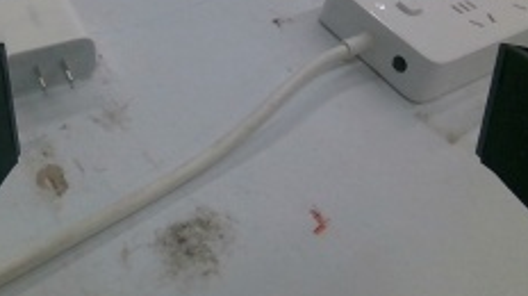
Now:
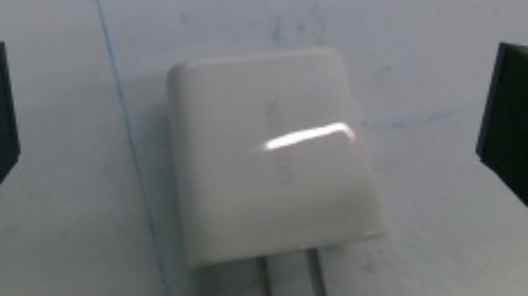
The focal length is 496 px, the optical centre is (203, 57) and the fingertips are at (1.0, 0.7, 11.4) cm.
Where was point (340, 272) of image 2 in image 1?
[88, 85]
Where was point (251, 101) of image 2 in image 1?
[19, 7]
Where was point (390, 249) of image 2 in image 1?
[116, 74]
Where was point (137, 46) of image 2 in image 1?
out of view
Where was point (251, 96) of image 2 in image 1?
[19, 6]
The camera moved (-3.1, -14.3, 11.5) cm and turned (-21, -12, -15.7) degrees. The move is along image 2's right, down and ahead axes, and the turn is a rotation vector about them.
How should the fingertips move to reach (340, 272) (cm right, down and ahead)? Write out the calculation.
Match in image 1: (88, 85)
Lens distortion: small
Corrected for the turn = (88, 85) rotated by (21, 12, 15.7) degrees = (213, -118)
Disparity in y = -118 - 272 = -390 px
Pixels from centre = -118 - 57 = -175 px
Depth = (focal length * move down - pixels from centre * move ahead) / disparity = (496 * (-14.3) - (-175) * 11.5) / (-390) = (-7092.8 - (-2012.5)) / (-390) = -5080.3 / (-390) = 13.0 cm
Right of the camera = (x - centre x) * depth / focal length = (340 - 203) * 13.0 / 496 = 3.6 cm
Down from the camera = (y - centre y) * depth / focal length = (272 - 57) * 13.0 / 496 = 5.6 cm
From the fingertips = (right, down, depth) - fingertips = (3.6, 5.6, 13.0) - (1.0, 0.7, 11.4) = (2.6, 4.9, 1.6) cm
If I closed now, would that point be between the fingertips? no
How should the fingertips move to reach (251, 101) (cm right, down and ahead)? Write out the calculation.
Match in image 1: (19, 7)
Lens distortion: small
Corrected for the turn = (19, 7) rotated by (21, 12, 15.7) degrees = (162, -223)
Disparity in y = -223 - 101 = -324 px
Pixels from centre = -223 - 57 = -280 px
Depth = (focal length * move down - pixels from centre * move ahead) / disparity = (496 * (-14.3) - (-280) * 11.5) / (-324) = (-7092.8 - (-3220)) / (-324) = -3872.8 / (-324) = 12.0 cm
Right of the camera = (x - centre x) * depth / focal length = (251 - 203) * 12.0 / 496 = 1.2 cm
Down from the camera = (y - centre y) * depth / focal length = (101 - 57) * 12.0 / 496 = 1.1 cm
From the fingertips = (right, down, depth) - fingertips = (1.2, 1.1, 12.0) - (1.0, 0.7, 11.4) = (0.2, 0.4, 0.6) cm
If I closed now, would that point be between the fingertips? yes
